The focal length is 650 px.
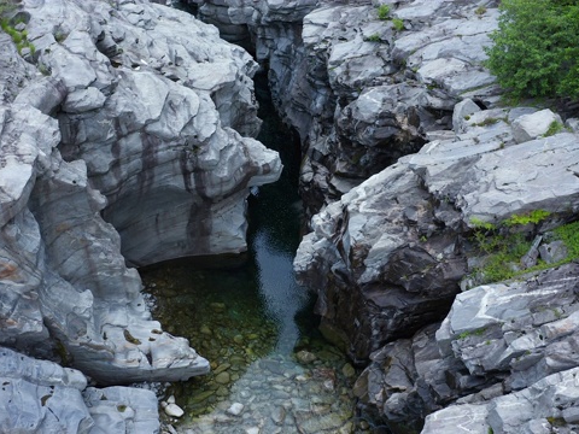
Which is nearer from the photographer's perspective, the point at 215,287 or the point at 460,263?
the point at 460,263

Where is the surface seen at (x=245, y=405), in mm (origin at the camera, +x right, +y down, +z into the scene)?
(-1490, 6382, 21969)

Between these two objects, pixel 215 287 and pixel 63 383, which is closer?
pixel 63 383

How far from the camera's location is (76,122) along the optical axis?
75.0ft

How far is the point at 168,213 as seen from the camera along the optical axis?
1122 inches

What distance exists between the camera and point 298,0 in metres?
39.8

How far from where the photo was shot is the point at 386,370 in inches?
839

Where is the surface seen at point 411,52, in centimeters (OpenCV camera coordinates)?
(560, -753, 2992)

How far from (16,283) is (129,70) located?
11.1 metres

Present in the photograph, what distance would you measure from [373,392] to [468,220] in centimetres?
640

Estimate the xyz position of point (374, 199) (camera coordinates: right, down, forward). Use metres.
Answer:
(2.93, -0.60, 22.51)

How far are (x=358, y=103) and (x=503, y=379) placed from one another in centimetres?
1520

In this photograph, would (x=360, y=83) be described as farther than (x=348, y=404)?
Yes

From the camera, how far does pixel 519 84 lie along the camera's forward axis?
76.4ft

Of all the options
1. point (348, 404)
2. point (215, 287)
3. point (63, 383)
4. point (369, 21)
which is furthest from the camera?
point (369, 21)

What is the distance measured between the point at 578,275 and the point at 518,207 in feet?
9.11

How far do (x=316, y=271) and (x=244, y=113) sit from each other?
10.9 metres

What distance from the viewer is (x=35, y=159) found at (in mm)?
18442

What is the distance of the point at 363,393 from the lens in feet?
72.0

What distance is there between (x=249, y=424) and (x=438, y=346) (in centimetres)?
667

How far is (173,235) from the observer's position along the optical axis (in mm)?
29030

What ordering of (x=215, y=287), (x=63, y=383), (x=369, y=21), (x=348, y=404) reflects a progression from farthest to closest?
(x=369, y=21) → (x=215, y=287) → (x=348, y=404) → (x=63, y=383)

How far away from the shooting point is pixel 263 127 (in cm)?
4388
